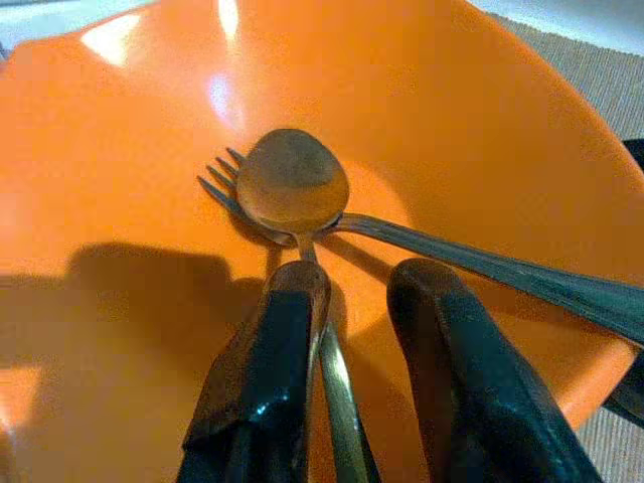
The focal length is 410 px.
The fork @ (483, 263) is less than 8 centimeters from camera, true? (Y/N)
N.
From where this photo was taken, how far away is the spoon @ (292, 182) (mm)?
155 millimeters.
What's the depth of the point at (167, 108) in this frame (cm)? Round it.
16 centimeters.
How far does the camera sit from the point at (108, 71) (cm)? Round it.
15 centimeters.
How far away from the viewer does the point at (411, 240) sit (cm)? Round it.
13 centimeters.
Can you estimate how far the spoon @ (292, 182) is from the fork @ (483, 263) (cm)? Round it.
8 centimeters.
